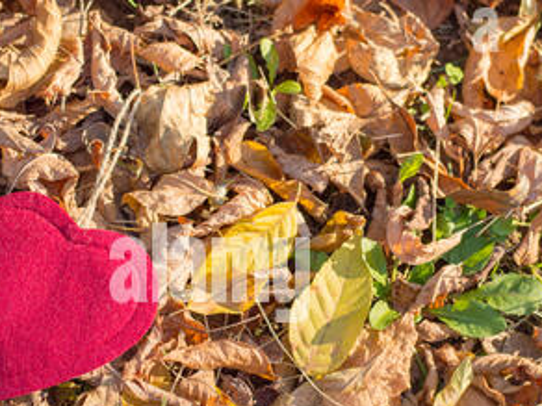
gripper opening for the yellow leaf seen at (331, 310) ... 3.5 centimetres
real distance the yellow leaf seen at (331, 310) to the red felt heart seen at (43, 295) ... 14.3 centimetres
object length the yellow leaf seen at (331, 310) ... 7.3 centimetres
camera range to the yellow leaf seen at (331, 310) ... 59.6 centimetres
